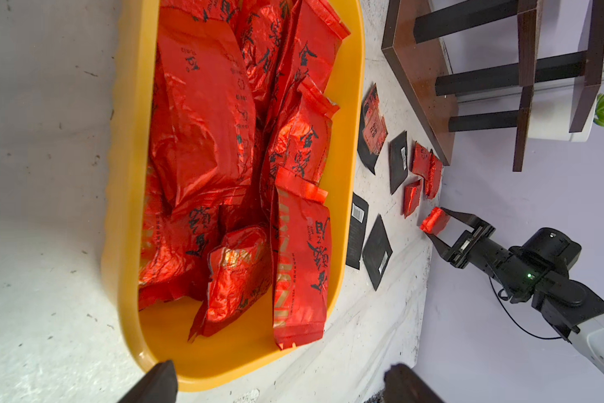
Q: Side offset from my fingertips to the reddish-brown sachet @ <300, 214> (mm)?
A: Looks like 11 millimeters to the right.
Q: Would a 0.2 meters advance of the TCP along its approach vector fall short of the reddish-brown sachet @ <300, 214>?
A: no
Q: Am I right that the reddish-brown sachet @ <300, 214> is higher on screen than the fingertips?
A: Yes.
